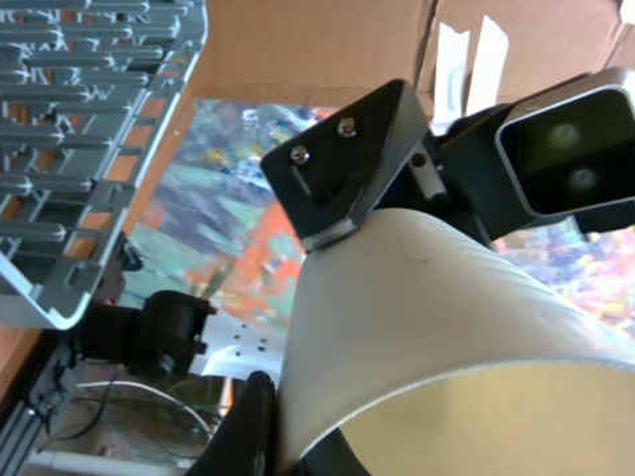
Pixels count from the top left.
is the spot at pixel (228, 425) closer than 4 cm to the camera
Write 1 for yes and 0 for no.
0
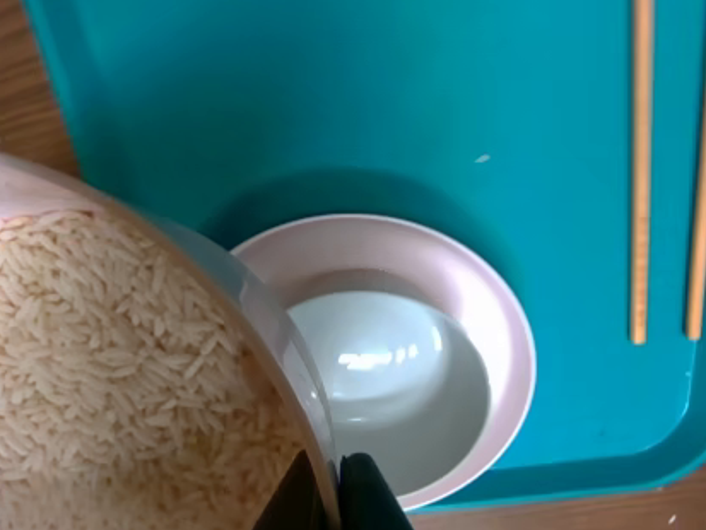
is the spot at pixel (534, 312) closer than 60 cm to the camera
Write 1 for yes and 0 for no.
1
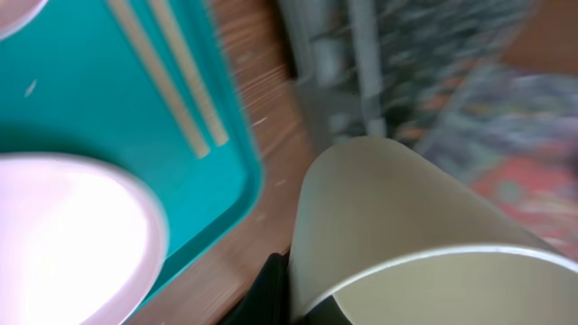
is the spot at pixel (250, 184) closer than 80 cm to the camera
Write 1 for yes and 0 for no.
1
